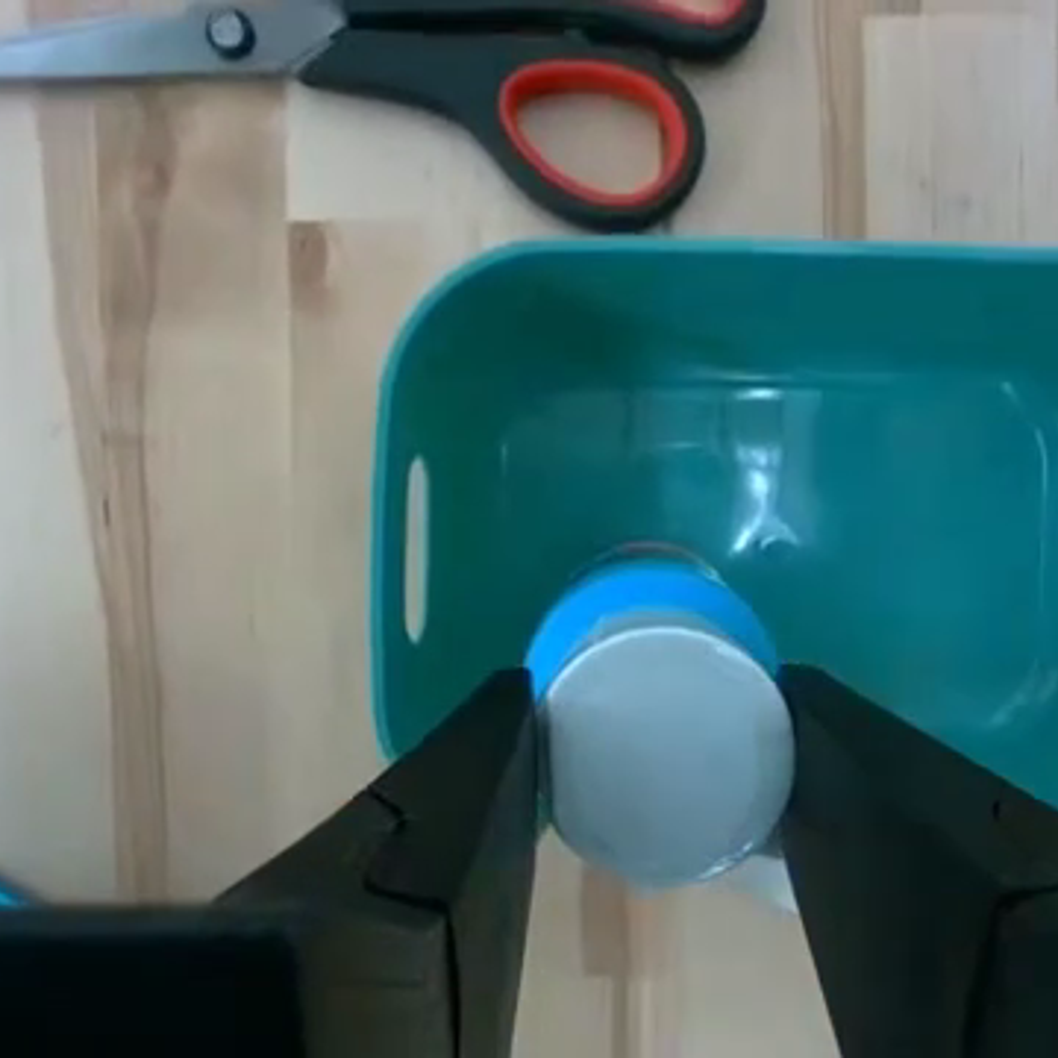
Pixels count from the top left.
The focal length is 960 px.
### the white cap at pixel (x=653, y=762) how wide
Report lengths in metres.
0.024 metres

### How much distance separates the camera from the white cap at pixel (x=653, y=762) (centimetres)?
9.5 centimetres

